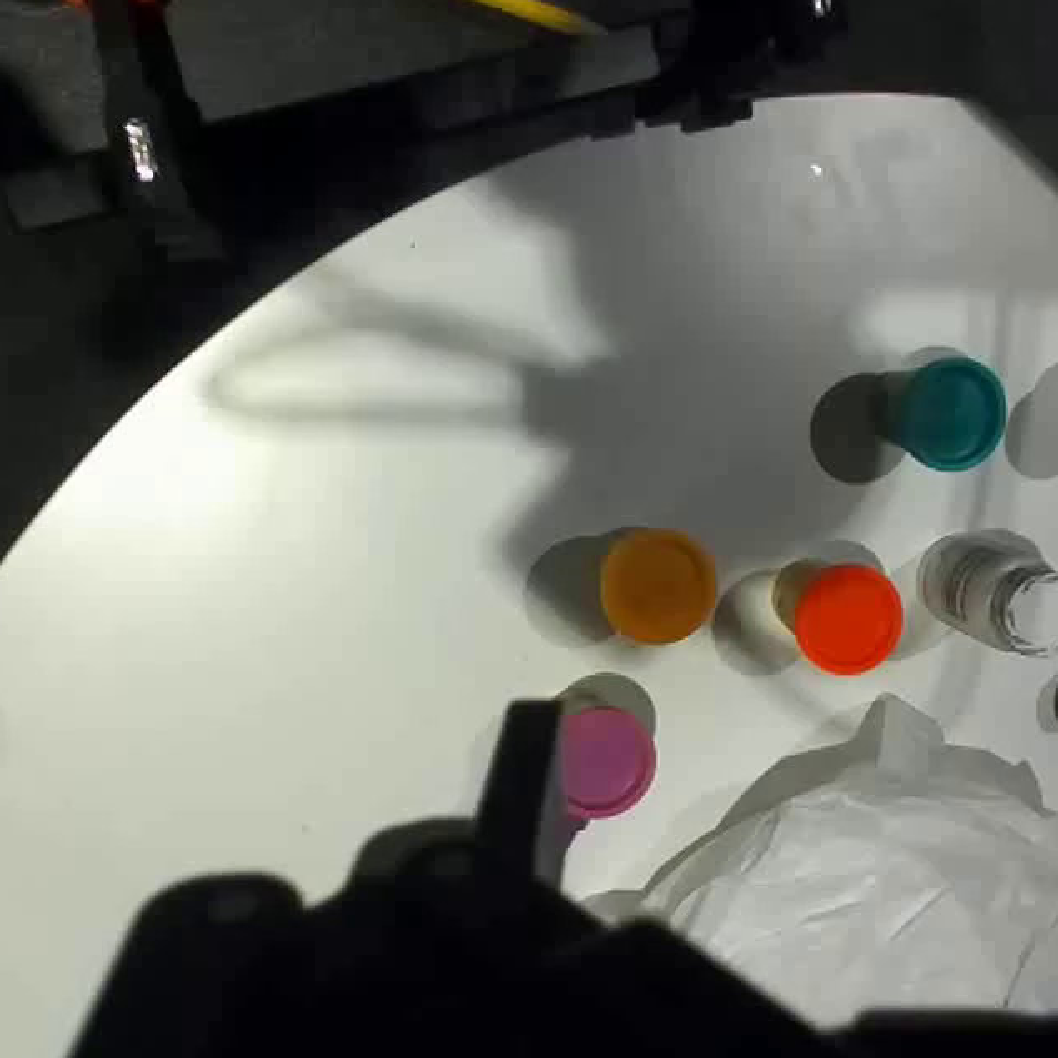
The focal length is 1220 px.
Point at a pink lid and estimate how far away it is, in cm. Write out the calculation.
Position in the image: (605, 745)
Edge pixels: (607, 708), (607, 817)
Apparent size = 817 − 708 = 109 px
Real size ≈ 4.8 cm
Depth = focal length × real size / apparent size = 1220 × 4.8 / 109 = 53.7 cm
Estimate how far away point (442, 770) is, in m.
0.575
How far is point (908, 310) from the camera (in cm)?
58.3
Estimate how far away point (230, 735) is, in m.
0.548
